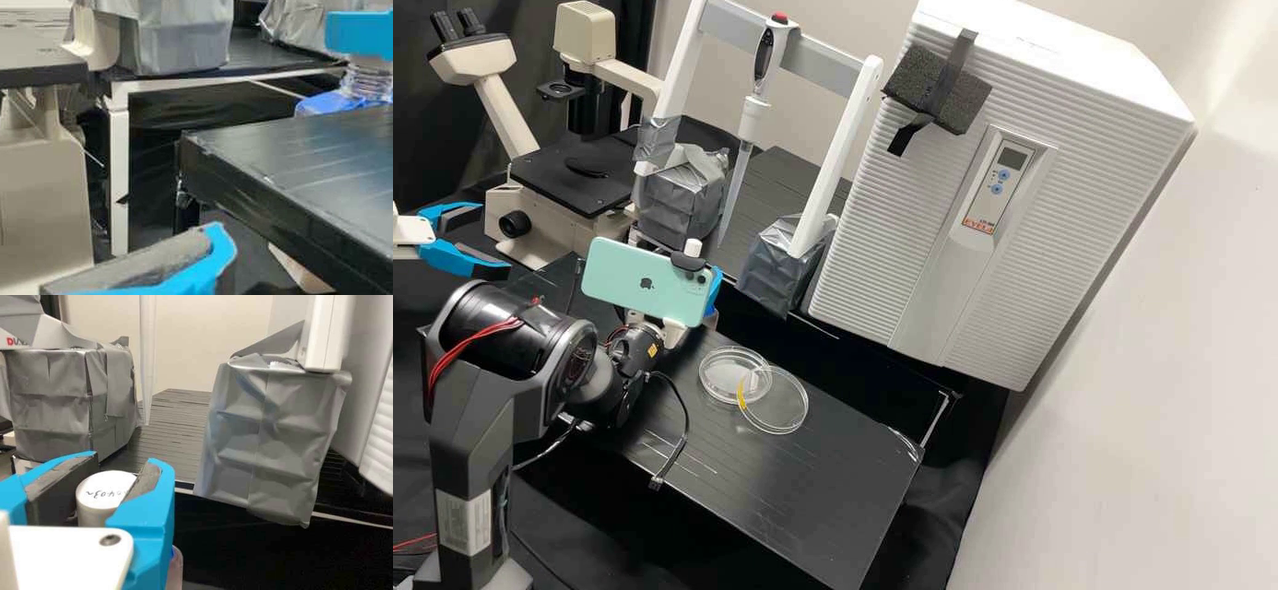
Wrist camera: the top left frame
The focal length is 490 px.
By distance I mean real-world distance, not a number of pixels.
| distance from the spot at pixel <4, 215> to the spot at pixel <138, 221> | 0.159 m |
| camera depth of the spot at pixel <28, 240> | 0.333 m |
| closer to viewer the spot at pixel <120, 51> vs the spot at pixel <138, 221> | the spot at pixel <120, 51> |
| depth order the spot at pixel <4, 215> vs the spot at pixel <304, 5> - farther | the spot at pixel <304, 5> |
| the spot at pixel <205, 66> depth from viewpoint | 0.388 m |
